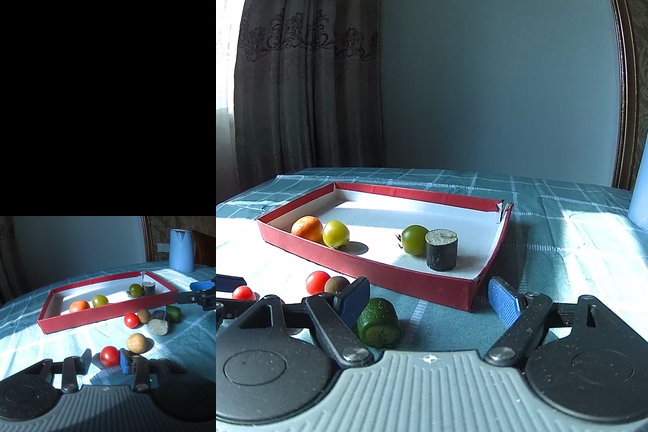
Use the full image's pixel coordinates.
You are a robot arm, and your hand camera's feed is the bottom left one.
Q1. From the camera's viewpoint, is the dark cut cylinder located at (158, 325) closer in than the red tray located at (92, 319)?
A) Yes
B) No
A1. A)

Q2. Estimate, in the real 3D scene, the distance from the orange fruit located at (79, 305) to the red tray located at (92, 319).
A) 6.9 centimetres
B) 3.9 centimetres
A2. B)

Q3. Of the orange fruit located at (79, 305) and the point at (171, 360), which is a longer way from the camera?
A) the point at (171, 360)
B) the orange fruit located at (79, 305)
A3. B)

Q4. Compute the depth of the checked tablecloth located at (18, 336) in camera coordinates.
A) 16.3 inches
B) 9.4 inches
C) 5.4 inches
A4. B)

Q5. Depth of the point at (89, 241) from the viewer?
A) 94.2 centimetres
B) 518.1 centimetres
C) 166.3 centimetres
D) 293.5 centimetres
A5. A)

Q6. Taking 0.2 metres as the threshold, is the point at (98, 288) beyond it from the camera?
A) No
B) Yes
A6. B)

